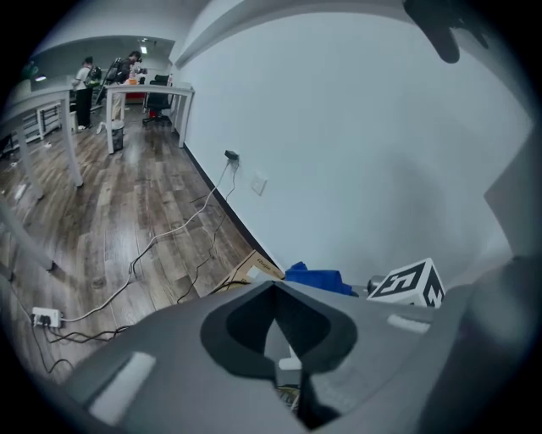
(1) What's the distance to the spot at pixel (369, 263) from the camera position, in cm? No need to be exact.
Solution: 38 centimetres.
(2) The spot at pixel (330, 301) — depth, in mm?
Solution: 68 millimetres.
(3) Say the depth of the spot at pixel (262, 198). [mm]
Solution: 648 millimetres.
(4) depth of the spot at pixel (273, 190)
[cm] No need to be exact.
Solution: 59 centimetres.
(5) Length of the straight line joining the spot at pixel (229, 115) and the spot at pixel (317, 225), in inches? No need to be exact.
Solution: 33 inches.
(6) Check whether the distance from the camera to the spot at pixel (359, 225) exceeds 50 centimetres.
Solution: No.
